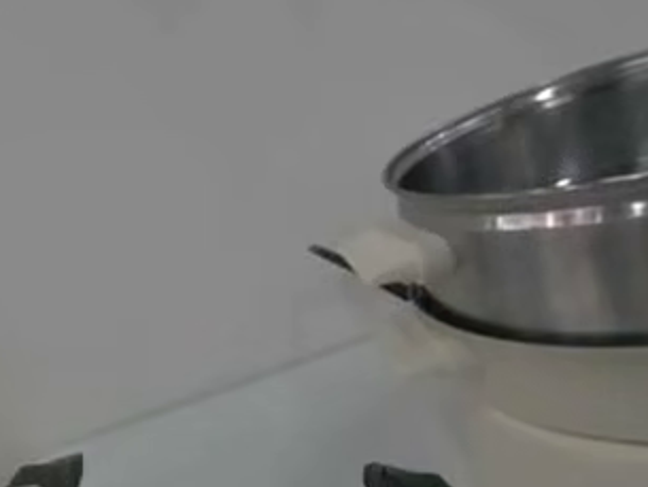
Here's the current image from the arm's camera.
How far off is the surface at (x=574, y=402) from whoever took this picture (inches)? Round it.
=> 15 inches
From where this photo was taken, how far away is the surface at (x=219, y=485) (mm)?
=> 570 millimeters
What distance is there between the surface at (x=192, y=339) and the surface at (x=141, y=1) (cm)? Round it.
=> 32 centimeters
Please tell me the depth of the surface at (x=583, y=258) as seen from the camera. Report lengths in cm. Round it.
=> 33 centimeters
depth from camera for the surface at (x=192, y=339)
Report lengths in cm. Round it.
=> 70 centimeters
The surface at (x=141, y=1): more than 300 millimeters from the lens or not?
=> Yes
